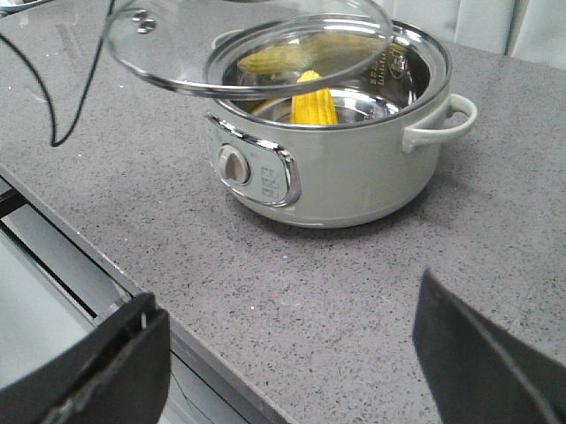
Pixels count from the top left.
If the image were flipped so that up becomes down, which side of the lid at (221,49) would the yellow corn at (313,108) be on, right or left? right
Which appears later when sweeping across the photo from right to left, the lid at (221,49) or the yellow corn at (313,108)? the lid
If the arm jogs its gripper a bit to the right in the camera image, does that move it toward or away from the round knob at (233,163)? away from
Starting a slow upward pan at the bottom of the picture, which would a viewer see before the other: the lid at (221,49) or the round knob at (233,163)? the round knob
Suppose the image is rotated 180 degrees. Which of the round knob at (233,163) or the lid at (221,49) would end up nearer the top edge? the round knob
